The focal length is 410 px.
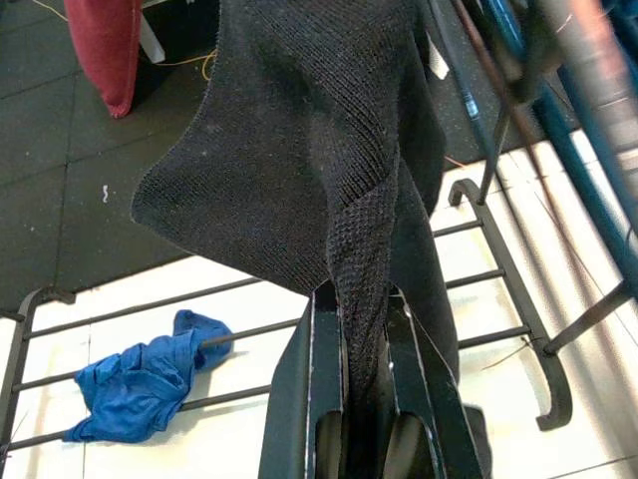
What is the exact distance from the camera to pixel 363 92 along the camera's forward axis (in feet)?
0.283

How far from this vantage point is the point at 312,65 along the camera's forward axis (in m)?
0.091

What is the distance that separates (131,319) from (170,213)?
87.9 centimetres

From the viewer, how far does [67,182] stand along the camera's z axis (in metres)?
1.119

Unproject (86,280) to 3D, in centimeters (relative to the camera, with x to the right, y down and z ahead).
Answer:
(-56.6, 10.3, 96.2)

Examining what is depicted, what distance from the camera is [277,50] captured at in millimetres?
104

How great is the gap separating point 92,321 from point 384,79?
2.947 ft

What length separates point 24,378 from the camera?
2.876 feet

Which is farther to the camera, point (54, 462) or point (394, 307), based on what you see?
point (54, 462)

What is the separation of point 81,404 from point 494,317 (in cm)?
87.5

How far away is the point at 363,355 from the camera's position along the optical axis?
0.076 m

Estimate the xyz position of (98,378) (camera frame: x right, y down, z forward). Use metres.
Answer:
(-0.411, 0.258, 0.735)

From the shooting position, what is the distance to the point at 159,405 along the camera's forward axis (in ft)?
2.282

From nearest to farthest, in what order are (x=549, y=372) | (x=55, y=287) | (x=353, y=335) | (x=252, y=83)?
1. (x=353, y=335)
2. (x=252, y=83)
3. (x=549, y=372)
4. (x=55, y=287)

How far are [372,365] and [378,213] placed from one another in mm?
29

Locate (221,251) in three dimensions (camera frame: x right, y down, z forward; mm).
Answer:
(-35, 5, 140)

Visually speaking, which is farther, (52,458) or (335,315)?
(52,458)

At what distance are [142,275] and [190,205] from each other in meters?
0.900

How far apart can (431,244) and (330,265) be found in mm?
59

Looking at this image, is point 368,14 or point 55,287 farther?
point 55,287

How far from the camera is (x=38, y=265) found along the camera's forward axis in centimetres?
100.3

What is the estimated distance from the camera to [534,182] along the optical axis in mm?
926

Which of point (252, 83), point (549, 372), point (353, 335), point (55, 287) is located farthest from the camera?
point (55, 287)
